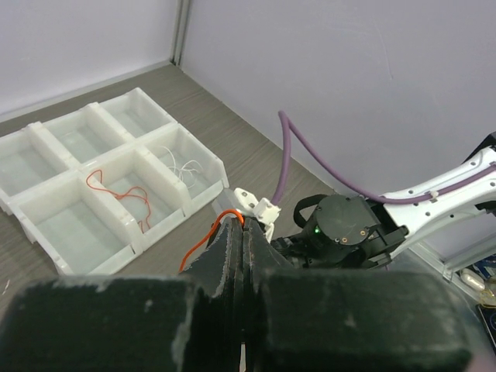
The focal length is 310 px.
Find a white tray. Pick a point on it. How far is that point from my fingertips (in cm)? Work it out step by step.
Where the fingertips would meet: at (241, 225), depth ≈ 14.9 cm
White tray: at (91, 232), depth ≈ 56.0 cm
Ahead = object depth - fingertip depth = 56.0 - 14.9 = 41.1 cm
Right of the fingertips ≈ -28.8 cm
Down from the fingertips ≈ 6.4 cm
Distance = √(ahead² + right² + down²) = √(41.1² + (-28.8)² + 6.4²) = 50.6 cm
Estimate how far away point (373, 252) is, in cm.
35.6
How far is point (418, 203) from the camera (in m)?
0.376
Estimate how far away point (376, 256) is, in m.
0.361
